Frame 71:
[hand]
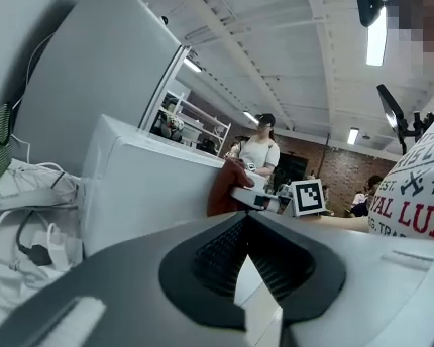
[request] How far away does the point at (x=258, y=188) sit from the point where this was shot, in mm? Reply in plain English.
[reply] The point at (x=258, y=188) sits 493 mm from the camera.
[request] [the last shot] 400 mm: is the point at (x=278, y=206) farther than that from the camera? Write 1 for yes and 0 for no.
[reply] 0
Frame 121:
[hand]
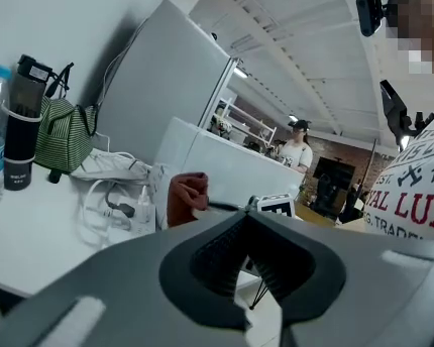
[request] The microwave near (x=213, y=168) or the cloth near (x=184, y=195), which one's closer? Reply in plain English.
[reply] Between the microwave near (x=213, y=168) and the cloth near (x=184, y=195), the nearer to the camera turns out to be the cloth.
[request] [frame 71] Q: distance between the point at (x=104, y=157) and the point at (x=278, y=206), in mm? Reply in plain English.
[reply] The direct distance between the point at (x=104, y=157) and the point at (x=278, y=206) works out to 307 mm.
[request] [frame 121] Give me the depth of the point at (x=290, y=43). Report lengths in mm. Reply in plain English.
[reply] Seen from the camera, the point at (x=290, y=43) lies at a depth of 1760 mm.
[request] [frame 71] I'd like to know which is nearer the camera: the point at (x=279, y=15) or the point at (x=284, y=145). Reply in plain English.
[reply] Looking at the point at (x=279, y=15) and the point at (x=284, y=145), the camera sits closer to the point at (x=279, y=15).
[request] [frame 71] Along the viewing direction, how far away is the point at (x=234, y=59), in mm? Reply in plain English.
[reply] The distance from the camera to the point at (x=234, y=59) is 2517 mm.
